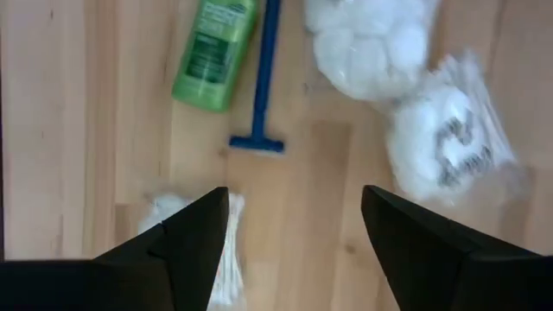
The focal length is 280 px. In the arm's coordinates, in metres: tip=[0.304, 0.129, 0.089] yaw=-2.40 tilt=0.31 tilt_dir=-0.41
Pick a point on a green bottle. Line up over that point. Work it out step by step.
Green bottle: at (214, 50)
Where the gripper would land: (307, 169)
Offset right in the picture ≈ -0.059 m
Offset up in the picture ≈ 0.080 m
Picture right, in the arm's axes = (cos(yaw), sin(yaw)) = (cos(-2.40), sin(-2.40)) = (-0.737, -0.675)
Picture up, in the arm's axes = (-sin(yaw), cos(yaw)) = (0.675, -0.737)
Move = offset right × picture right + offset up × picture up = -0.059 × (-0.737, -0.675) + 0.080 × (0.675, -0.737) = (0.097, -0.019) m
New position = tip + move = (0.304, 0.129) + (0.097, -0.019) = (0.401, 0.110) m
Length of the move = √(0.097² + (-0.019)²) = 0.099 m
Lined up before the move (within 0.02 m)? 0.099 ≥ 0.02, so no
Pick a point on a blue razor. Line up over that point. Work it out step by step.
Blue razor: at (263, 82)
Where the gripper would land: (307, 169)
Offset right in the picture ≈ -0.030 m
Offset up in the picture ≈ 0.062 m
Picture right, in the arm's axes = (cos(yaw), sin(yaw)) = (cos(-2.40), sin(-2.40)) = (-0.737, -0.675)
Picture up, in the arm's axes = (-sin(yaw), cos(yaw)) = (0.675, -0.737)
Move = offset right × picture right + offset up × picture up = -0.030 × (-0.737, -0.675) + 0.062 × (0.675, -0.737) = (0.064, -0.025) m
New position = tip + move = (0.304, 0.129) + (0.064, -0.025) = (0.368, 0.104) m
Length of the move = √(0.064² + (-0.025)²) = 0.069 m
Lined up before the move (within 0.02 m)? 0.069 ≥ 0.02, so no
